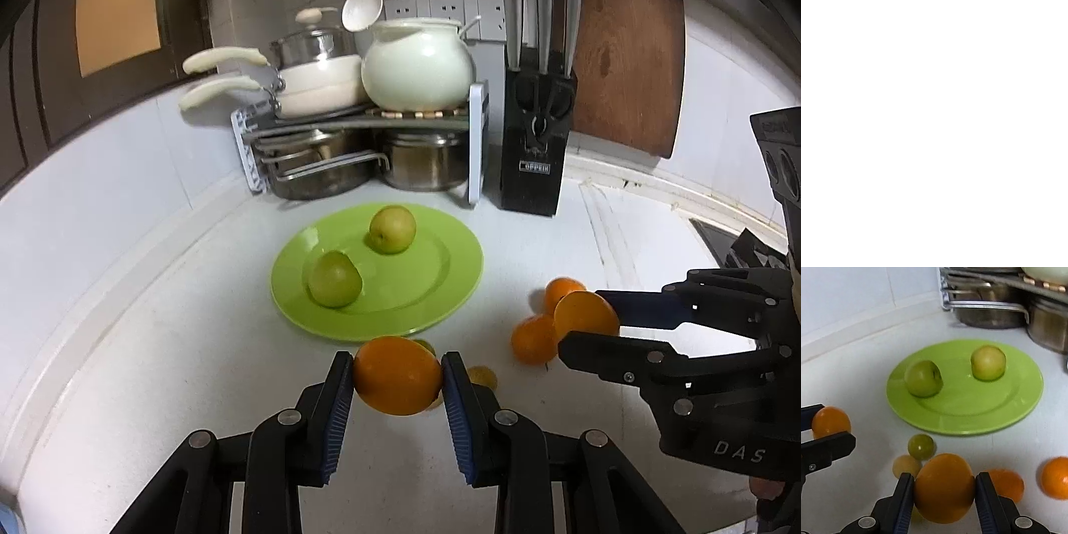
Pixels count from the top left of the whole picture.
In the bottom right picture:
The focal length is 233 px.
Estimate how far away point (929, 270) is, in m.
0.508
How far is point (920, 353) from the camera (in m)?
0.382
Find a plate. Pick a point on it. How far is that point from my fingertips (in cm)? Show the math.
Where the fingertips would meet: pixel (945, 480), depth ≈ 12.9 cm
Plate: pixel (979, 410), depth ≈ 28.6 cm
Ahead = object depth - fingertip depth = 28.6 - 12.9 = 15.7 cm
Right of the fingertips ≈ 4.3 cm
Down from the fingertips ≈ -4.5 cm
Total distance = sqrt(ahead^2 + right^2 + down^2) = sqrt(15.7^2 + 4.3^2 + (-4.5)^2) = 16.9 cm
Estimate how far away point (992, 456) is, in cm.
24.0
